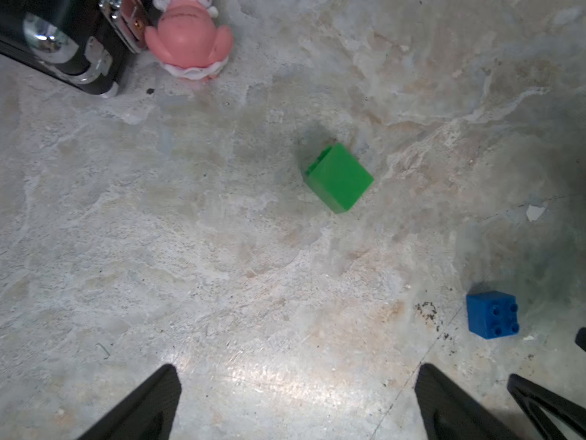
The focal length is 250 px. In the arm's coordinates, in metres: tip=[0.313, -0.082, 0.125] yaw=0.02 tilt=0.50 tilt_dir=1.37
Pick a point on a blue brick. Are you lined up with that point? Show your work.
Blue brick: at (492, 308)
Spot straight below the gripper: (281, 295)
Error right in the image ~ 0.177 m
Error up in the image ~ -0.013 m
Image right, in the arm's axes = (cos(yaw), sin(yaw)) = (cos(0.02), sin(0.02)) = (1.000, 0.020)
Image up, in the arm's axes = (-sin(yaw), cos(yaw)) = (-0.020, 1.000)
Move = error right * image right + error up * image up = 0.177 * (1.000, 0.020) + (-0.013) * (-0.020, 1.000) = (0.177, -0.009) m
New position = tip + move = (0.313, -0.082) + (0.177, -0.009) = (0.490, -0.091) m
Distance to move = sqrt(0.177**2 + (-0.009)**2) = 0.177 m
Lined up (within 0.02 m)? 0.177 >= 0.02, so no
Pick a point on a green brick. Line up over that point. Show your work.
Green brick: at (338, 179)
Spot straight below the gripper: (281, 295)
Error right in the image ~ 0.041 m
Error up in the image ~ 0.085 m
Image right, in the arm's axes = (cos(yaw), sin(yaw)) = (cos(0.02), sin(0.02)) = (1.000, 0.020)
Image up, in the arm's axes = (-sin(yaw), cos(yaw)) = (-0.020, 1.000)
Move = error right * image right + error up * image up = 0.041 * (1.000, 0.020) + 0.085 * (-0.020, 1.000) = (0.039, 0.086) m
New position = tip + move = (0.313, -0.082) + (0.039, 0.086) = (0.352, 0.004) m
Distance to move = sqrt(0.039**2 + 0.086**2) = 0.094 m
Lined up before the move (within 0.02 m)? 0.094 >= 0.02, so no
